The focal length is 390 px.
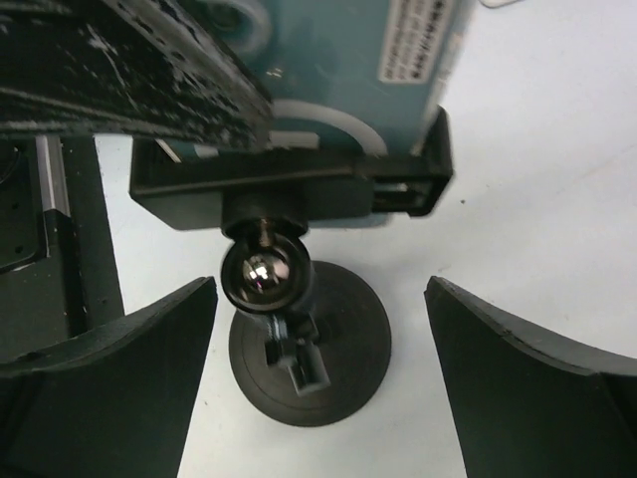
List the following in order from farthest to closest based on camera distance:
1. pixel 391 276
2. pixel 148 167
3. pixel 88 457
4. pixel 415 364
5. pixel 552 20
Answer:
pixel 552 20 → pixel 391 276 → pixel 415 364 → pixel 148 167 → pixel 88 457

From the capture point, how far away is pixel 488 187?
1.036ft

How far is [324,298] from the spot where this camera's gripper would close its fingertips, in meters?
0.135

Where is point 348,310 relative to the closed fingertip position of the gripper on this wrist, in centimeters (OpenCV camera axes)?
(2.0, 3.2, 12.9)

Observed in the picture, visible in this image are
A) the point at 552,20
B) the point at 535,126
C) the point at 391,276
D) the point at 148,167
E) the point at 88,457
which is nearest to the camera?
the point at 88,457

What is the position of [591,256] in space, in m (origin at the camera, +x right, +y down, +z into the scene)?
(0.204, 0.011, 0.292)

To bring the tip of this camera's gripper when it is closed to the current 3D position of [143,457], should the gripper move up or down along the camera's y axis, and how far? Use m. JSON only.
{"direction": "down", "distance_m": 0.035}

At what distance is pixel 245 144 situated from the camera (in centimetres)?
8.6

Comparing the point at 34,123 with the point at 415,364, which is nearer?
the point at 34,123

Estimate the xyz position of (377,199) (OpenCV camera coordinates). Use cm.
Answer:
(1.4, -1.1, 10.2)

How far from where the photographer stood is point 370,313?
0.278m

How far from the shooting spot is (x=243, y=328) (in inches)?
11.06

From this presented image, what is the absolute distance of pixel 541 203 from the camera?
309 millimetres

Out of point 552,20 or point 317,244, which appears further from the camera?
point 552,20

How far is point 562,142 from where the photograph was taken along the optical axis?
12.87 inches

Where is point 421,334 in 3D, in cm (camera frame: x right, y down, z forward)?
(7.1, 6.6, 27.9)

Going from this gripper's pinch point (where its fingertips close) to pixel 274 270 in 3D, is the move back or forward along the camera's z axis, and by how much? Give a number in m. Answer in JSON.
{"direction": "back", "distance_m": 0.046}

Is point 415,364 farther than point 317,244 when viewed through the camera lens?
No

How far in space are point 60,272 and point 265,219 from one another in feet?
0.922

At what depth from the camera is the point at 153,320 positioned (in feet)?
0.327

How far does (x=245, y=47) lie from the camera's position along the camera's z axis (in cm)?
7.4

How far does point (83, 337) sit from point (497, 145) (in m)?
0.331

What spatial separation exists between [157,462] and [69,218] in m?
0.295

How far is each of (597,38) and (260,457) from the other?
1.519ft

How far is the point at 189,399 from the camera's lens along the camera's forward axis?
12.2cm

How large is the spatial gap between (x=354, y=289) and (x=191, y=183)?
0.203m

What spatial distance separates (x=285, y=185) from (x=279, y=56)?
0.030m
